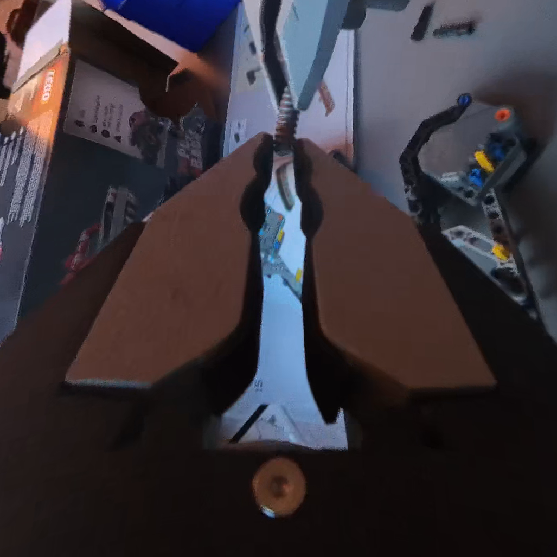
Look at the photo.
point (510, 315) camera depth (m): 0.077
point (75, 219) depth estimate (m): 0.266
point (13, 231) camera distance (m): 0.263
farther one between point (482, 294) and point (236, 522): point (482, 294)
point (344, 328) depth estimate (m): 0.076
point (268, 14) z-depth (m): 0.139
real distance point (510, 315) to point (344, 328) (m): 0.029
